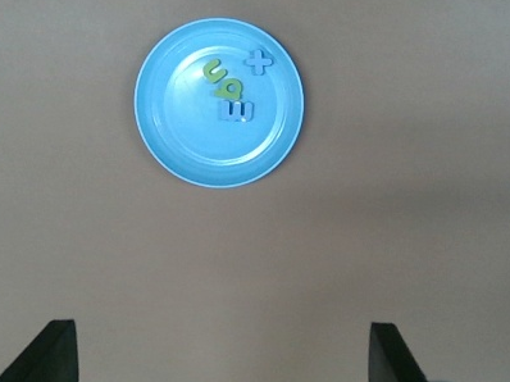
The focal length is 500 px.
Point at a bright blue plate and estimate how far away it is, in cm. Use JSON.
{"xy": [219, 94], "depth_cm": 60.1}
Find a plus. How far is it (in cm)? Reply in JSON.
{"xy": [256, 62], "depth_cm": 59.2}
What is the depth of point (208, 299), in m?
0.66
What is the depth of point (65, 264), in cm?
65.5
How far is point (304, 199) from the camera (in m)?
0.63
